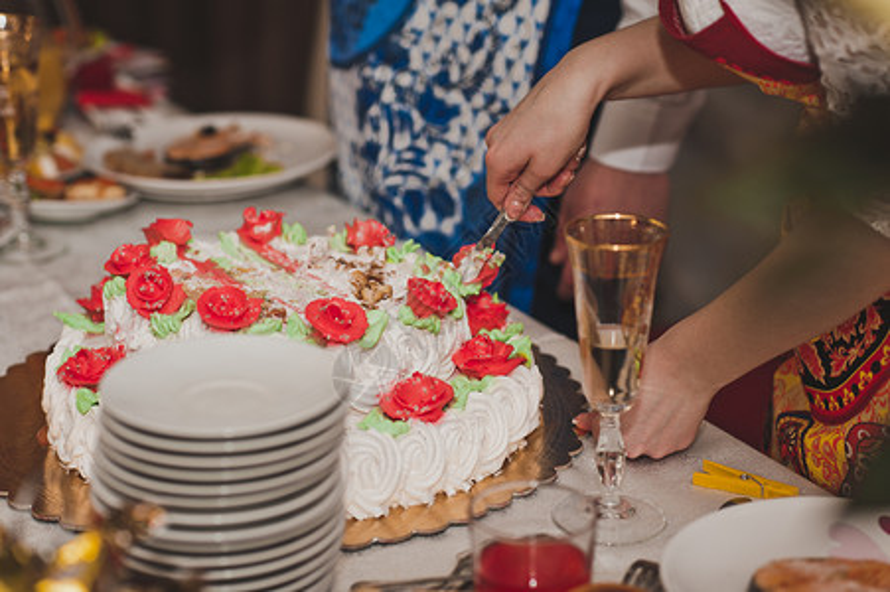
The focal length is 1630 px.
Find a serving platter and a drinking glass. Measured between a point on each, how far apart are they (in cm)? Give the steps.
Serving platter: pixel (281, 148), depth ≈ 171.9 cm
Drinking glass: pixel (614, 348), depth ≈ 96.3 cm
Gap in the image plane ≈ 32.9 cm
Depth gap = 171.9 - 96.3 = 75.6 cm
Total distance = √(gap in the image plane² + depth gap²) = √(32.9² + 75.6²) = 82.4 cm
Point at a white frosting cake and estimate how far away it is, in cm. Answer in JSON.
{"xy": [344, 306], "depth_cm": 103.9}
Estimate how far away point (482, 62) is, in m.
1.548
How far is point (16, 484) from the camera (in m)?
1.025
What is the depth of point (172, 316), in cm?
106.0
